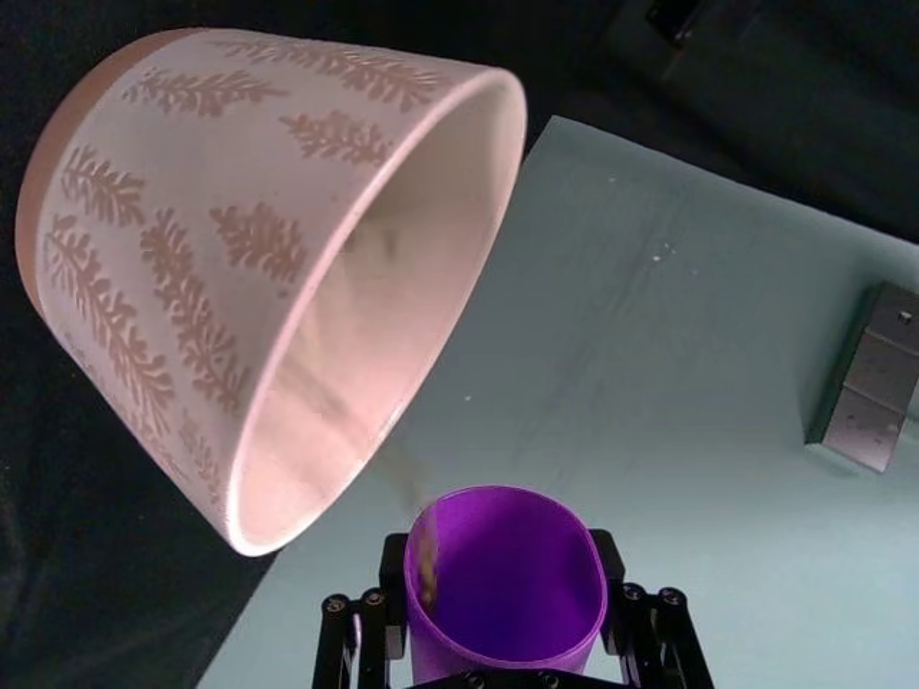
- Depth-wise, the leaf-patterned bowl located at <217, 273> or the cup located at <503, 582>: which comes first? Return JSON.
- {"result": "leaf-patterned bowl"}
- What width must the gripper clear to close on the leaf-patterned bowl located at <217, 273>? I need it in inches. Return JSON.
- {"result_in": 4}
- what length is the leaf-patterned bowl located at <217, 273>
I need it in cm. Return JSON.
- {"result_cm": 14}
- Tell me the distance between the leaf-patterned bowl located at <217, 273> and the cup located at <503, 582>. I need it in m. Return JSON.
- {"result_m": 0.12}
